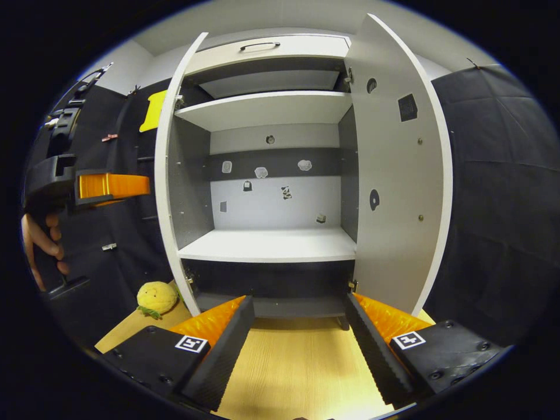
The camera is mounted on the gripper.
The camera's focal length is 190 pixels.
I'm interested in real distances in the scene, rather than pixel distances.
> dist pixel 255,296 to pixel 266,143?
52.5 centimeters.
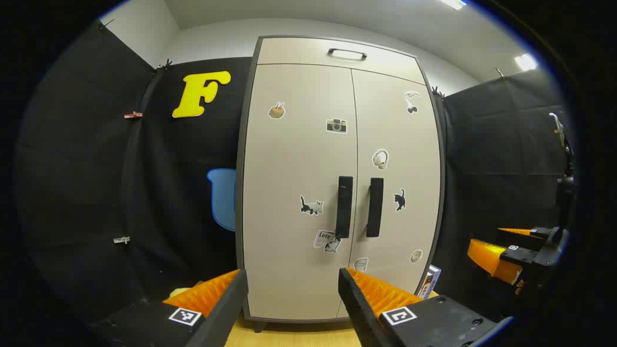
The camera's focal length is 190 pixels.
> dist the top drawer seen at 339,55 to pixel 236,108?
54.9 centimeters.
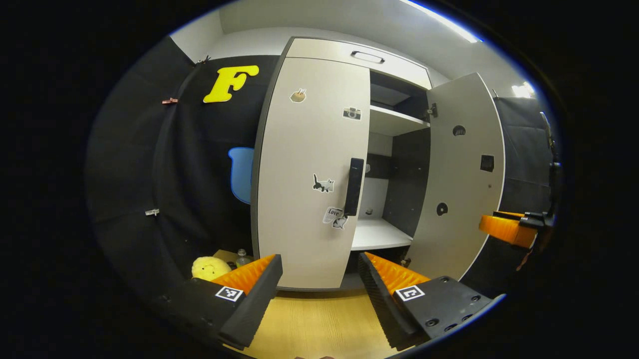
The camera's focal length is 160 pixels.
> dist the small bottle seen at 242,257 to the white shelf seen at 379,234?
53.2 centimeters.
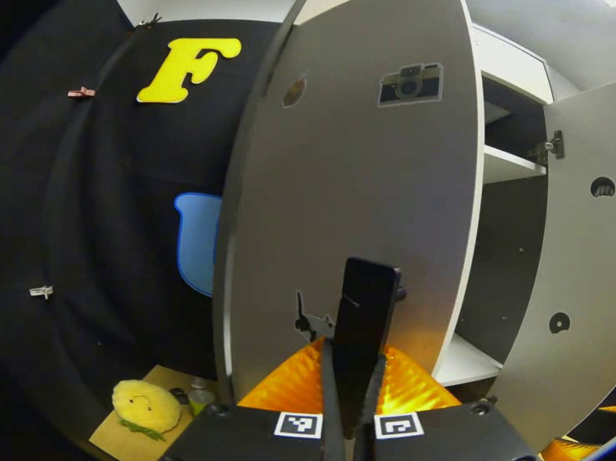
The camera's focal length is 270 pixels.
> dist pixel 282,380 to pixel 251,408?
2.9 centimeters.
